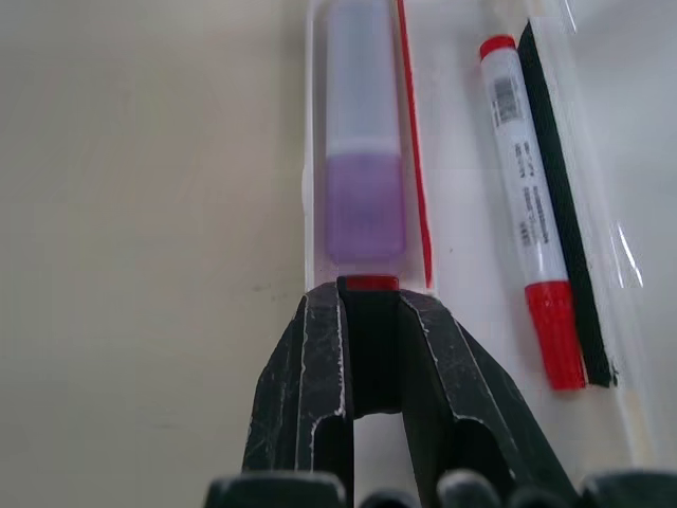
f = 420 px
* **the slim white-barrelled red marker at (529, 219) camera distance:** 14 cm
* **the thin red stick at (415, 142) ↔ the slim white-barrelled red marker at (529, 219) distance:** 5 cm
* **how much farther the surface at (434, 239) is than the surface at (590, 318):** 2 cm
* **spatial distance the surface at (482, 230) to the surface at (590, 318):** 4 cm
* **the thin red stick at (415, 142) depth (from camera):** 16 cm
